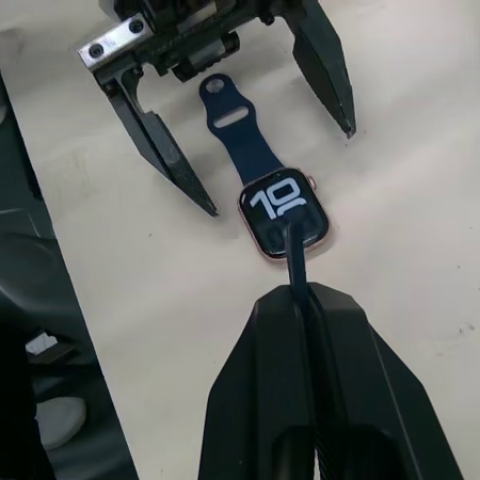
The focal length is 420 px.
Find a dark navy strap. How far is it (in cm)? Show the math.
Pixel: (253, 159)
Opposite edges: (216, 136), (255, 117)
Apparent span = sqrt((255 - 216)^2 + (136 - 117)^2) = 43 px
Actual span: about 2.4 cm
Distance from the camera = focal length * actual span / apparent span = 420 * 2.4 / 43 = 23.4 cm
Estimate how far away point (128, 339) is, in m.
0.187
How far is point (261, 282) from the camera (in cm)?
18.7
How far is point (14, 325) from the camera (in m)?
0.342
